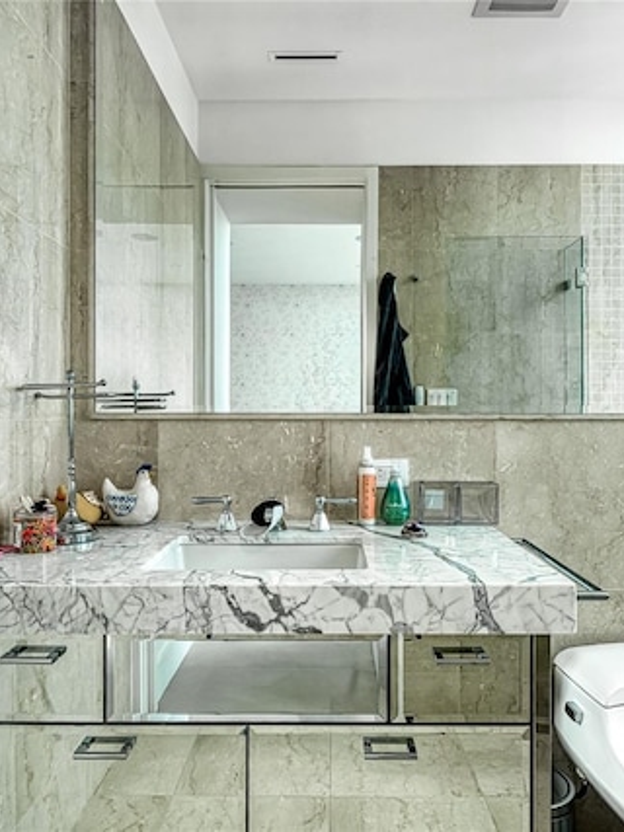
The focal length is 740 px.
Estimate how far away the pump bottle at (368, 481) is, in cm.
185.2
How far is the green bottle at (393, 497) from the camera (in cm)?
184.8
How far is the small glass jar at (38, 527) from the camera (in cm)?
151.9
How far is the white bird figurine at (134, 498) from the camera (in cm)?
181.1
